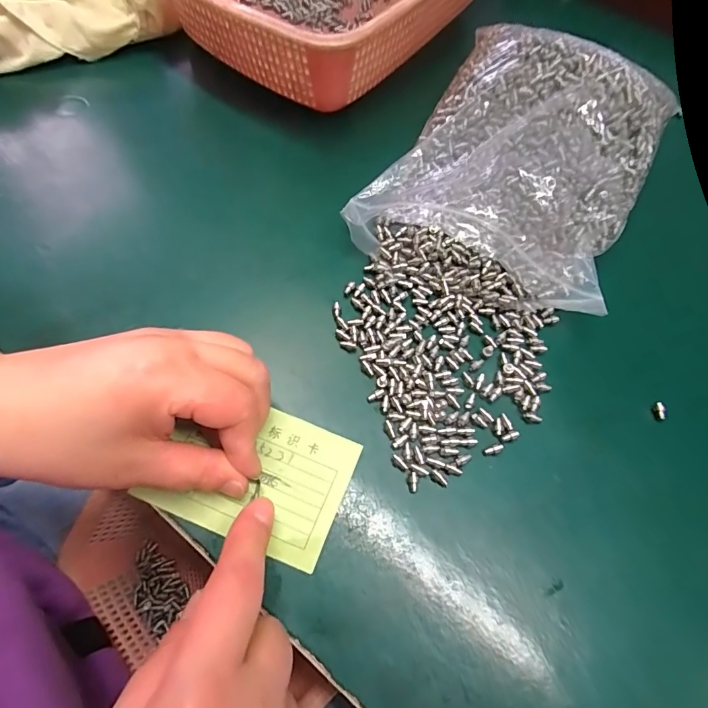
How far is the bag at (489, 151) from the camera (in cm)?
28.8
